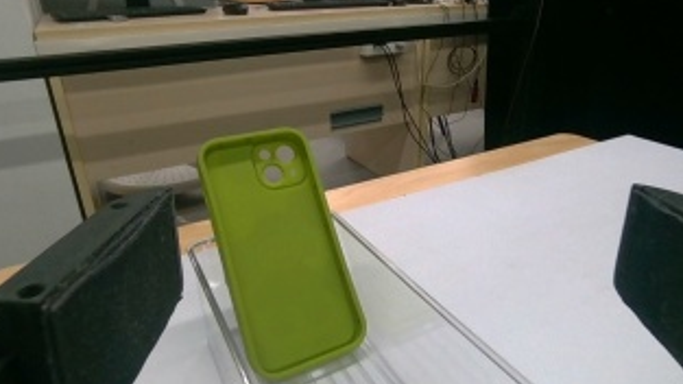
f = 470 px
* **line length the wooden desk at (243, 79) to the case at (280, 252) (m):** 1.224
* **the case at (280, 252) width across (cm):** 7.5
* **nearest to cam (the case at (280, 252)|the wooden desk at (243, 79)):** case
